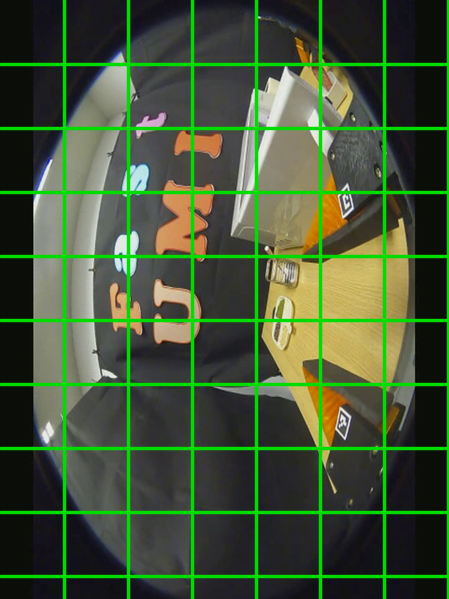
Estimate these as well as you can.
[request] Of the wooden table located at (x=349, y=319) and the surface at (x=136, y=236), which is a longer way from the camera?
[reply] The surface at (x=136, y=236)
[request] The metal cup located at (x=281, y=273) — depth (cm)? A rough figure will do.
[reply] 59 cm
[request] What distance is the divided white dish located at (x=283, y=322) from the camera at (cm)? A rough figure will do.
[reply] 62 cm
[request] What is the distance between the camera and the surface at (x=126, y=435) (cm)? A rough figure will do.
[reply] 66 cm
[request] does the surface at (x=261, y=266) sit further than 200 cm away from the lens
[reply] No
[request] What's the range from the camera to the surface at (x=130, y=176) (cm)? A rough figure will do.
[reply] 80 cm
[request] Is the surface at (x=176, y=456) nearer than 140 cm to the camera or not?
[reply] Yes
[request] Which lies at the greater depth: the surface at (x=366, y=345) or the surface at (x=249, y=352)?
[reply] The surface at (x=249, y=352)
